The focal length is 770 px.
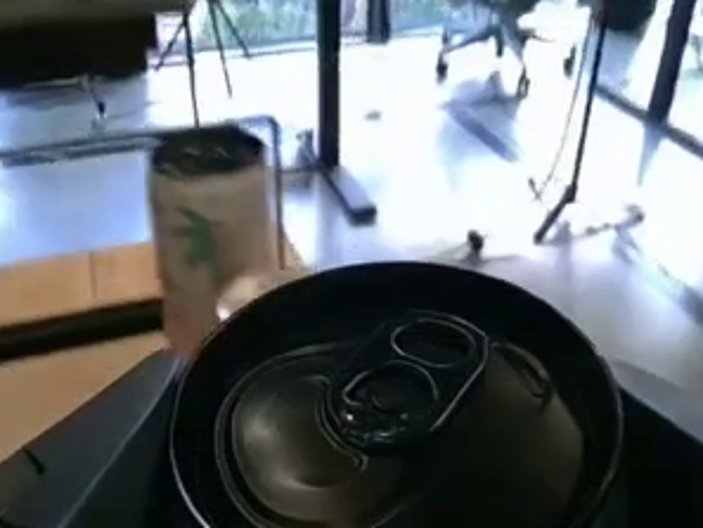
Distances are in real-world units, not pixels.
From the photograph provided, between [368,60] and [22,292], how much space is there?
316.8cm

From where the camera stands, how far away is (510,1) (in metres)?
3.29

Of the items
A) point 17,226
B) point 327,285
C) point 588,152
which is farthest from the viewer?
point 588,152

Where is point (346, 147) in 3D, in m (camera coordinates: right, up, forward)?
(-0.019, 0.422, 2.793)

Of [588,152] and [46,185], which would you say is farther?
[588,152]

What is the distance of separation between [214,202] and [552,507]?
0.860 ft

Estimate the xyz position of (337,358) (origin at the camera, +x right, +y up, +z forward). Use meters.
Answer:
(-0.002, -0.012, 0.100)

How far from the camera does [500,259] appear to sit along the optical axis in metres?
2.19

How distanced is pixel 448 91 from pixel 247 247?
10.127 ft

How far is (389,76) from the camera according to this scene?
3.42 m

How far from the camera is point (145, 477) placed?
0.253ft

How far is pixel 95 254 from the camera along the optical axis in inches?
24.97

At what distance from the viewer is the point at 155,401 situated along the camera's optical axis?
0.277 feet

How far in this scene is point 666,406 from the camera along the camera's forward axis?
3.38 inches

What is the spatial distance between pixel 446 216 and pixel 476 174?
0.34 m

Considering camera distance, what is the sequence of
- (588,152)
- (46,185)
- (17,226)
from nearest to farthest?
(17,226), (46,185), (588,152)

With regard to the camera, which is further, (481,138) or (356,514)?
(481,138)

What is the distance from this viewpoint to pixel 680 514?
7.7 cm

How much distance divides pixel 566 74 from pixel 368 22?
95.2 cm

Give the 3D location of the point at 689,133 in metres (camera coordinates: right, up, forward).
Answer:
(1.284, 0.496, 2.941)

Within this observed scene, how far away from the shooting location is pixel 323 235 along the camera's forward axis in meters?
2.28

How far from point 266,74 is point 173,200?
10.335 ft

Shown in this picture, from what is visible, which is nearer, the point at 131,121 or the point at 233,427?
the point at 233,427
